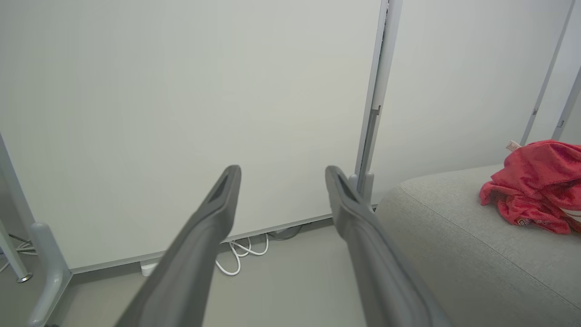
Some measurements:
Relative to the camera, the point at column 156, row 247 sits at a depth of 67.5 cm.
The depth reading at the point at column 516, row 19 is 83.2 cm.
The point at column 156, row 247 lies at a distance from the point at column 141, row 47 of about 56.4 cm.
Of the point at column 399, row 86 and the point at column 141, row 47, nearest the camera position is the point at column 141, row 47.
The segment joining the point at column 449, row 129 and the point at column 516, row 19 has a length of 50.0 cm.
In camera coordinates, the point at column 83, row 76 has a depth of 46.8 cm.
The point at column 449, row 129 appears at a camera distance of 94.6 cm.
